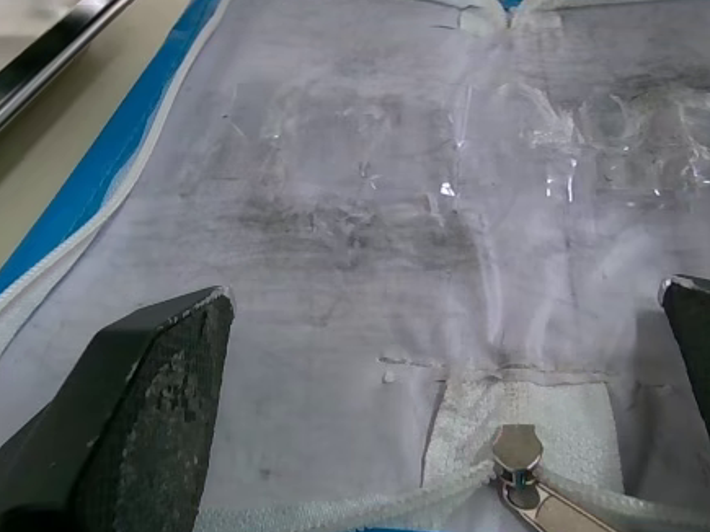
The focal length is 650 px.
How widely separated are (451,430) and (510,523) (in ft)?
0.047

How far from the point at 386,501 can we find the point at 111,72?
5.70 inches

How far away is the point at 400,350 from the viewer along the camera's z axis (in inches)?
3.94

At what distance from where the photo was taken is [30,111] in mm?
167

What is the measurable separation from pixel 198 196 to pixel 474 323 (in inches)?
2.36

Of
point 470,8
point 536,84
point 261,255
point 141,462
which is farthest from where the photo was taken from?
point 470,8

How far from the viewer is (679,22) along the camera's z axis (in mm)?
162

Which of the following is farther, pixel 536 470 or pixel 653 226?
pixel 653 226

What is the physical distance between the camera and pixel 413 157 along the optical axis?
13.0 cm

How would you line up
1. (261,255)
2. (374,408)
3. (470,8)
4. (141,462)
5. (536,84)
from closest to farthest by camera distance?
1. (141,462)
2. (374,408)
3. (261,255)
4. (536,84)
5. (470,8)

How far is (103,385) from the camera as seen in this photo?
0.215 feet

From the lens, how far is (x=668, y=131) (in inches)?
5.09

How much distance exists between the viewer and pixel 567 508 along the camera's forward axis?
0.266 ft

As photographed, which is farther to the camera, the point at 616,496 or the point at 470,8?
the point at 470,8

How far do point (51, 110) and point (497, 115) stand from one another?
113 millimetres

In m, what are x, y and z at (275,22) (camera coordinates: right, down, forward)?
(-0.022, -0.068, 0.176)

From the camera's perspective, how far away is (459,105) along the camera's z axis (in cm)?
14.2

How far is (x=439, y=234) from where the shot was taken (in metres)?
0.115

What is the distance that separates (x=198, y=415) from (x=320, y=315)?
2.9cm

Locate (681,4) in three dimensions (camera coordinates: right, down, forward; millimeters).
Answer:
(90, -73, 170)

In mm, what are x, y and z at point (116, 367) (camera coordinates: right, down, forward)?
(-25, 11, 68)

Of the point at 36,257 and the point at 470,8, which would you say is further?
the point at 470,8
